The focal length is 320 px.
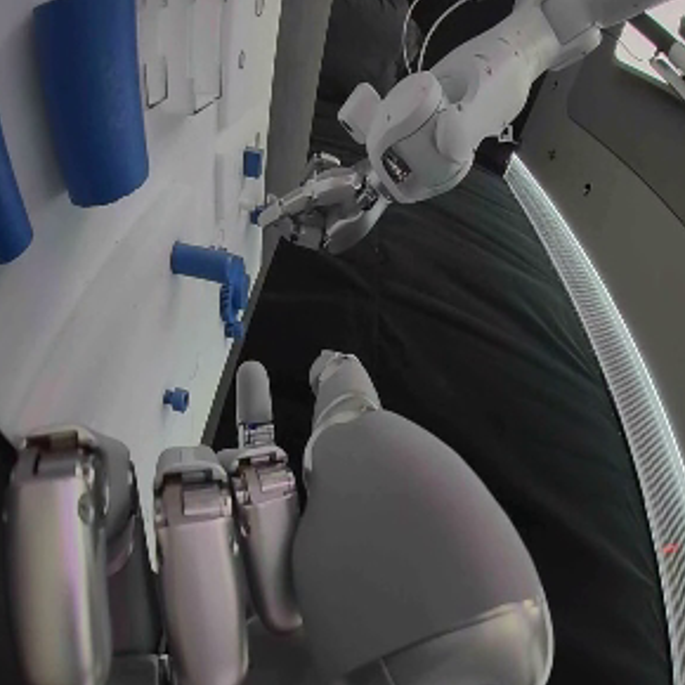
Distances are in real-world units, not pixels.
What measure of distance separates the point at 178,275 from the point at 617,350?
7.410 ft

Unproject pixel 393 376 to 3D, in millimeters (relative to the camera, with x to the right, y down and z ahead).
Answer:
(187, 99, 1166)

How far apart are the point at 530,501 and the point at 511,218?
2043 mm

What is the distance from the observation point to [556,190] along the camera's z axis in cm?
255.0

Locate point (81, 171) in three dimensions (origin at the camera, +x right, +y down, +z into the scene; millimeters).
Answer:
(-88, -52, 85)

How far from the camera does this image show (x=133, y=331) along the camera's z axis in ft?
0.499

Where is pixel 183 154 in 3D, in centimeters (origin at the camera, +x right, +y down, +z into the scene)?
(-10.6, -10.7, 19.3)

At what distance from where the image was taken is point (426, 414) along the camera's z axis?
1.098m

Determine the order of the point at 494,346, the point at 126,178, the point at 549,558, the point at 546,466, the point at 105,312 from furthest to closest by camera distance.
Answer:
the point at 494,346, the point at 546,466, the point at 549,558, the point at 105,312, the point at 126,178

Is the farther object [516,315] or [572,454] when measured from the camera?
[516,315]

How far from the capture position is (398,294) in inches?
56.91

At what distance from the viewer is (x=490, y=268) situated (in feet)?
5.905

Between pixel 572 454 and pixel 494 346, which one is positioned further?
pixel 494 346

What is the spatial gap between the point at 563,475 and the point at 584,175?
232.7 cm

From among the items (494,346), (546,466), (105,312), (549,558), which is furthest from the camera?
(494,346)

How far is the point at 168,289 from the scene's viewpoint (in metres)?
0.189

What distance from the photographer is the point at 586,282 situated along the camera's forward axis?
1983 mm

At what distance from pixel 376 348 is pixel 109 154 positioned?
1162mm

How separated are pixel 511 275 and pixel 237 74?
1.953 m

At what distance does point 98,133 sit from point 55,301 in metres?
0.060

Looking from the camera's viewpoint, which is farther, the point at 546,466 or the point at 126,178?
the point at 546,466

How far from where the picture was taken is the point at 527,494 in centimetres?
99.3

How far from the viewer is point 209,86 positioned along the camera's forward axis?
0.167 meters
